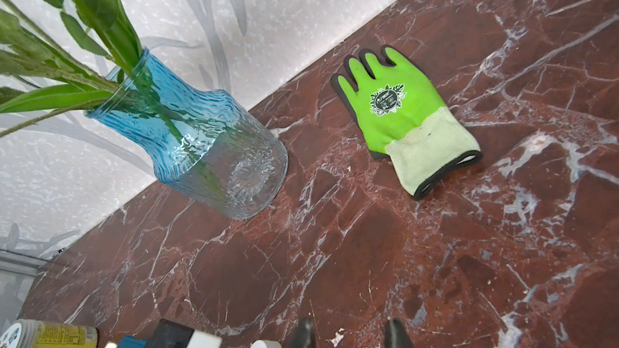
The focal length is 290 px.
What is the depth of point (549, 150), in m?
0.245
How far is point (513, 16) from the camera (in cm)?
33.3
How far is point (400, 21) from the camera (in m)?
0.434
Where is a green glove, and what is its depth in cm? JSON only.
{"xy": [412, 130], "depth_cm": 31.3}
